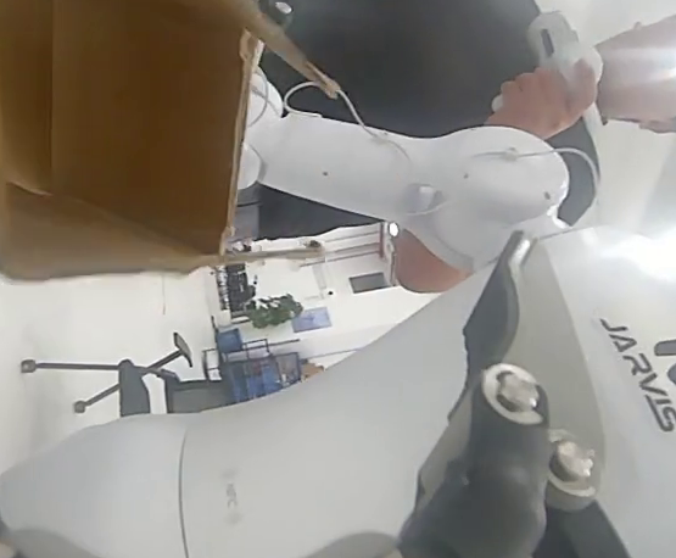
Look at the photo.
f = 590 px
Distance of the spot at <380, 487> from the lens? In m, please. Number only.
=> 0.428
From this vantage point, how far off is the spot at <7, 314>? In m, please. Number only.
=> 2.142
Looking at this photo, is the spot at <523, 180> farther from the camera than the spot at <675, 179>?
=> no
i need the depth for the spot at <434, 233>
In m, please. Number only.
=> 0.638
